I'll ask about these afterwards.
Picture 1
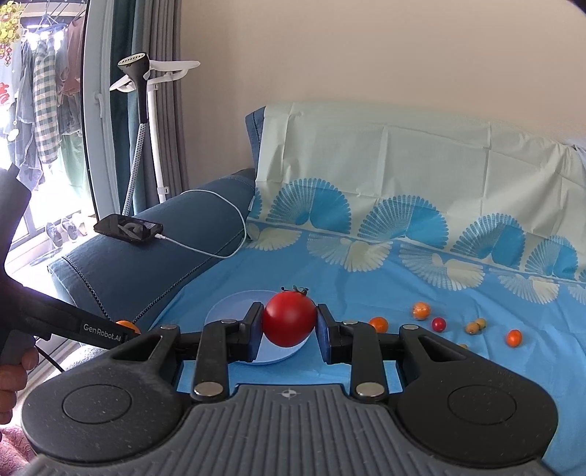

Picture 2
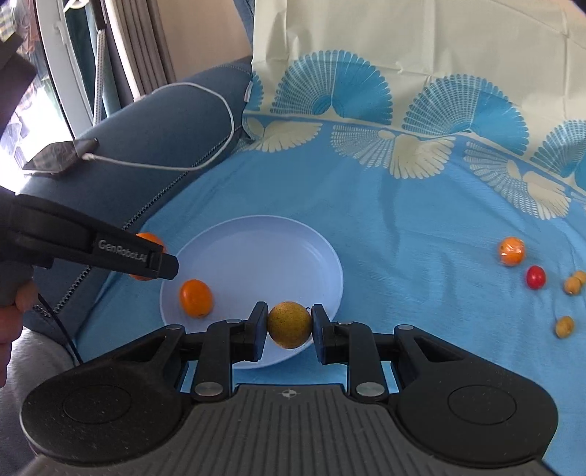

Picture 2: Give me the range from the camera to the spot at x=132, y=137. 34.2 cm
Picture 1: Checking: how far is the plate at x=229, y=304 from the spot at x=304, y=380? 22.6 cm
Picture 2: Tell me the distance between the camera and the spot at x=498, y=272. 27.4 cm
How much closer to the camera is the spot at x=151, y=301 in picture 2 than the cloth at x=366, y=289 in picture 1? 32.1 cm
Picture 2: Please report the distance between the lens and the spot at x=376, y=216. 36.5 cm
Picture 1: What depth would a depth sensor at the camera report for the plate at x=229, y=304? 54.4 cm
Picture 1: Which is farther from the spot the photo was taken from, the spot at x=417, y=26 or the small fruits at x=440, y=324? The spot at x=417, y=26
